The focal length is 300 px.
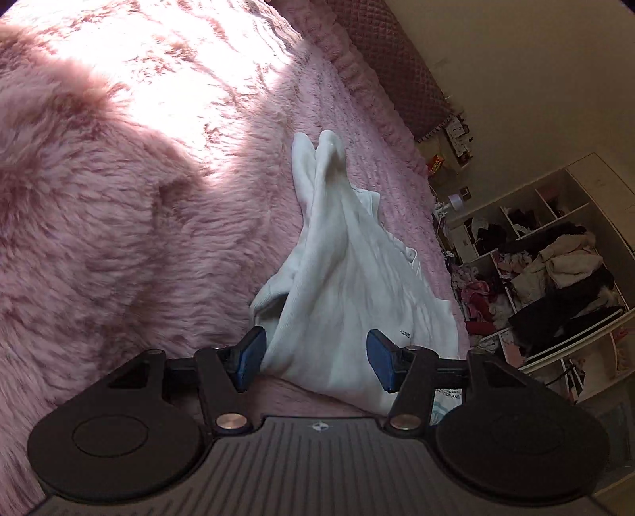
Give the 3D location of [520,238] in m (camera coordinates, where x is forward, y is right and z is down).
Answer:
(2.384, 1.974, -0.255)

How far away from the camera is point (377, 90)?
148.9cm

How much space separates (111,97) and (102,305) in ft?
0.345

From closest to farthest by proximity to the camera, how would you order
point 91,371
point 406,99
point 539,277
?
point 91,371
point 406,99
point 539,277

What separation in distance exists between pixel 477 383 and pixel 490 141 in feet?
9.202

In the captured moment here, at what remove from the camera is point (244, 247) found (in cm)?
16.0

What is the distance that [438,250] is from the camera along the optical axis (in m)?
1.130

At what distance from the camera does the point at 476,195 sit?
2635 millimetres

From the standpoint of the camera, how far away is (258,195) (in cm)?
19.1

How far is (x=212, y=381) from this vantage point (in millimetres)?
75

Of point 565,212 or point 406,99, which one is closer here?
point 406,99

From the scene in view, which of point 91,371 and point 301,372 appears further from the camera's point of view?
point 301,372

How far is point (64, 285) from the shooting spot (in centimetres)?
6.9

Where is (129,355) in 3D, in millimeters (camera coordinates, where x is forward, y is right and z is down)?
(82, -63, 31)

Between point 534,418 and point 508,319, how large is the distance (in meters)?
2.523

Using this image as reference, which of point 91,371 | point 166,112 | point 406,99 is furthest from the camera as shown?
point 406,99

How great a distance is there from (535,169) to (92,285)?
3.369 metres

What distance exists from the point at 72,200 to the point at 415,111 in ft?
6.921

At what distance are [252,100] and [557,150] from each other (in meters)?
3.271

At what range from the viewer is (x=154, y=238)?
109 millimetres

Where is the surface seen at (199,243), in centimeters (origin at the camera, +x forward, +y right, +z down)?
(13.2, -5.5, -1.0)

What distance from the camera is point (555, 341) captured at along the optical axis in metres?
1.715

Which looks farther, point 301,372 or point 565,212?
point 565,212
